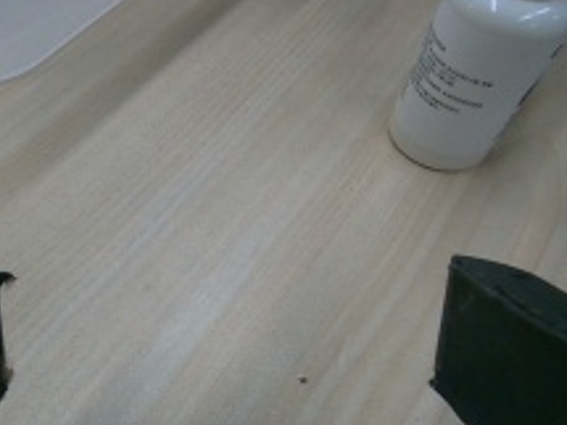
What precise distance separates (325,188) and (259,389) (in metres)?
0.066

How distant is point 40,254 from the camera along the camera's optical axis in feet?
0.479

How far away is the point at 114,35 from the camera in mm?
202

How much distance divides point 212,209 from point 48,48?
8.9 cm

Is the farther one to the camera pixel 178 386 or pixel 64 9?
pixel 64 9

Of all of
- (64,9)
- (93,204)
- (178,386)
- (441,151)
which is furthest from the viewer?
(64,9)

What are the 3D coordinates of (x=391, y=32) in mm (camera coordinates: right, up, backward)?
(38, 66, -225)

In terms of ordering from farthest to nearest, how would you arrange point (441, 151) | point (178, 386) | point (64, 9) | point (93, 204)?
1. point (64, 9)
2. point (441, 151)
3. point (93, 204)
4. point (178, 386)

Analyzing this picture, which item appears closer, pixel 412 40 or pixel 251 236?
pixel 251 236

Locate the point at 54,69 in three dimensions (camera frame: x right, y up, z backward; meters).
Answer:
(-0.078, 0.049, -0.188)

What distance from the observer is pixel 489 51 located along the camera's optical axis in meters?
0.154

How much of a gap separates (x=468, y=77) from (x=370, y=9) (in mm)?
84

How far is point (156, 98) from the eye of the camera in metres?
0.187

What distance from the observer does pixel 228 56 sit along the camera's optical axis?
20.5 cm

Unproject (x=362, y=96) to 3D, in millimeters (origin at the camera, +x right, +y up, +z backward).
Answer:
(25, 39, -202)

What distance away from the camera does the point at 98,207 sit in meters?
0.158

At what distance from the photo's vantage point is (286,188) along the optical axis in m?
0.173

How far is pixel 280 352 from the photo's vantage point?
14.3 cm

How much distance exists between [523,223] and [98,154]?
0.126 m

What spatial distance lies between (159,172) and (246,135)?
0.031 m

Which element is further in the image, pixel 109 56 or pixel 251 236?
pixel 109 56

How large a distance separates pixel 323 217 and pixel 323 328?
0.115ft

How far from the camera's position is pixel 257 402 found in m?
0.134
